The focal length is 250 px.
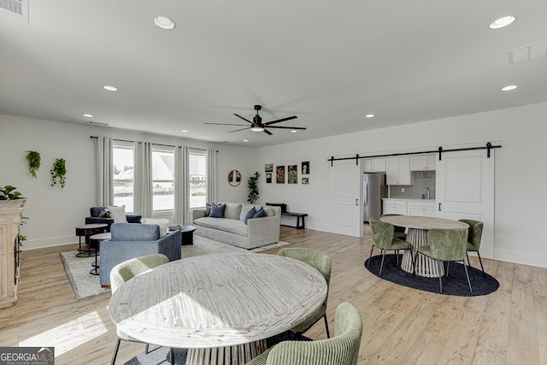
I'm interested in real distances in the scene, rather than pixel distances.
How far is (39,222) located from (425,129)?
831 cm

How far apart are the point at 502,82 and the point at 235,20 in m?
3.47

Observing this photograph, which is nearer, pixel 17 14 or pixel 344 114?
pixel 17 14

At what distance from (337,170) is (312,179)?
2.97 feet

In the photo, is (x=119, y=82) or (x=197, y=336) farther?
(x=119, y=82)

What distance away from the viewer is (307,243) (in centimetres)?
583

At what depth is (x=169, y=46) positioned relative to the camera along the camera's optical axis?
2436 millimetres

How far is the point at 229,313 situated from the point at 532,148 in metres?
5.51

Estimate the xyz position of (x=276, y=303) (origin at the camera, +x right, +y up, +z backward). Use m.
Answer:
(0.02, -0.63, -1.32)

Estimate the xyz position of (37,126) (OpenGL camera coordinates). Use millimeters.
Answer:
(-4924, 1158, -5250)

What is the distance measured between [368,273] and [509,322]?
64.6 inches

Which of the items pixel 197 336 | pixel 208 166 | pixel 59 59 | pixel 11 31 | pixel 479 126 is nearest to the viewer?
pixel 197 336

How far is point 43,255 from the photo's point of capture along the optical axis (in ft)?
15.5

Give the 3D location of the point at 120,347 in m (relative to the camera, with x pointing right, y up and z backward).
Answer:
(-1.28, -1.38, -2.11)

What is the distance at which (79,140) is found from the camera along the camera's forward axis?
573 cm

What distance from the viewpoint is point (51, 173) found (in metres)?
5.40

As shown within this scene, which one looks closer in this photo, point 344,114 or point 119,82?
point 119,82

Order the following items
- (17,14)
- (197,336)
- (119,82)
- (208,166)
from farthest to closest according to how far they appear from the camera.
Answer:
(208,166) → (119,82) → (17,14) → (197,336)

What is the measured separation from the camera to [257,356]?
1379 millimetres

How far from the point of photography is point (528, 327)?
2.42 metres

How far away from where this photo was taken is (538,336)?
2293 mm

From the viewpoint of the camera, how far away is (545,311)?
2.72 metres

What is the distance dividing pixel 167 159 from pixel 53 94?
3552 mm
